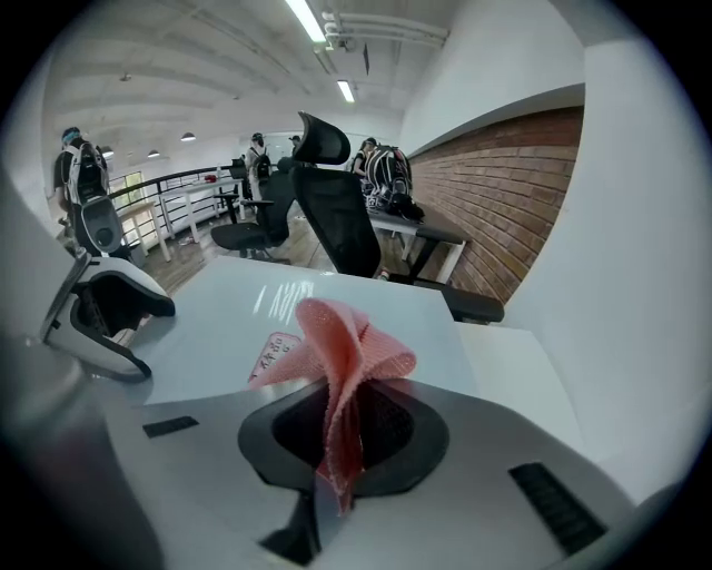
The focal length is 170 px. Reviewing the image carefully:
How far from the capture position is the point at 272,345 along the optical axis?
12.7cm

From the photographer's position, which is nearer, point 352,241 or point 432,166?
point 352,241

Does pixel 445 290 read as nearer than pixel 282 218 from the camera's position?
Yes

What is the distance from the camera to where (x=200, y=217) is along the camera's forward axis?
2494 mm

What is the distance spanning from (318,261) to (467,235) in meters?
1.509

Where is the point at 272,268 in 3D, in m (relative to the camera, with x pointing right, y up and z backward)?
(-0.109, 0.024, -0.214)

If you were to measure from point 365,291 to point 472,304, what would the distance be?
1.022 ft

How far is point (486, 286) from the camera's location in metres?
0.683

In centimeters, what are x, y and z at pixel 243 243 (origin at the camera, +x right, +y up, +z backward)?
(-80.4, 31.8, -109.1)

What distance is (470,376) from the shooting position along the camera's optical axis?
12.0 cm

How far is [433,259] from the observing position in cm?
126.9

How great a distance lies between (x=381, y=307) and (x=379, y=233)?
9.717 feet

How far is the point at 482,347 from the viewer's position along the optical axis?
219mm

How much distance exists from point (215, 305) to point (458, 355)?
0.250m

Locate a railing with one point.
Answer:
(179, 202)

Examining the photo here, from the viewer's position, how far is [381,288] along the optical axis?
206mm

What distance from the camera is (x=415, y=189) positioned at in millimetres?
2232

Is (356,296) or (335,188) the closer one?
(356,296)
